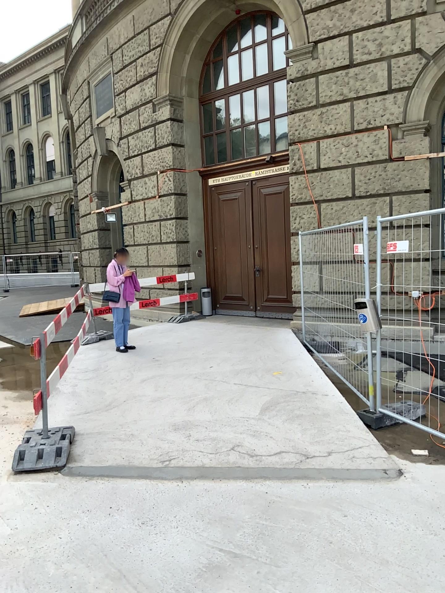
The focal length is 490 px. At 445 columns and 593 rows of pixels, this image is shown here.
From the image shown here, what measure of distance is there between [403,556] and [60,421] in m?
3.27

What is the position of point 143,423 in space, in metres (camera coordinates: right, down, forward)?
(-0.74, 1.21, 4.61)

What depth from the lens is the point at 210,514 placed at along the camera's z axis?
3.04m

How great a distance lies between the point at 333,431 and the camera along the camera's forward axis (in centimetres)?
436

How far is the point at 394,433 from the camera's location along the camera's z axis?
175 inches

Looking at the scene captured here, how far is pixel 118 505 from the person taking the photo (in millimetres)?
3201

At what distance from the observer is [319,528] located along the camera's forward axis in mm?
2867

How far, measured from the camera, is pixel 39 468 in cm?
372

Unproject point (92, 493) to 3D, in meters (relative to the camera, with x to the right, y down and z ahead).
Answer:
(-0.90, 1.36, 3.38)

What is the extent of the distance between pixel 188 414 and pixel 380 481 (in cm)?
201

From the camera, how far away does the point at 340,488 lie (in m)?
3.37

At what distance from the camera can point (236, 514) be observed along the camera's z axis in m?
3.04

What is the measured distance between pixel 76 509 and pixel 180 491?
690 millimetres

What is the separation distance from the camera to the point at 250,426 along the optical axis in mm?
4520

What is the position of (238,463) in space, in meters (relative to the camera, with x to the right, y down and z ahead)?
(0.12, 1.29, 3.77)
